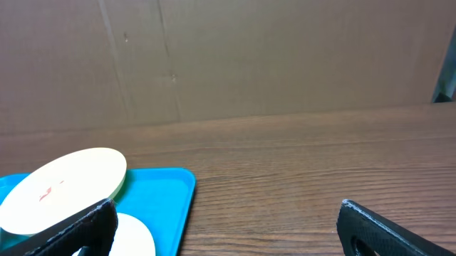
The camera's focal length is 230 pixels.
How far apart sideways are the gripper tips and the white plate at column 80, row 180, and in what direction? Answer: 266mm left
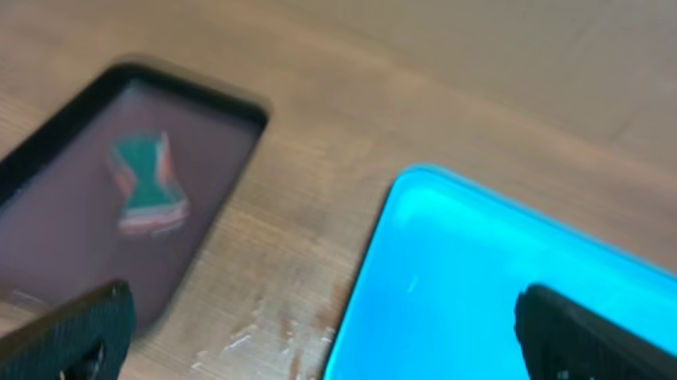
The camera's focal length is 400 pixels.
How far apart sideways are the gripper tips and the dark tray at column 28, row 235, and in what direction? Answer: 250mm left
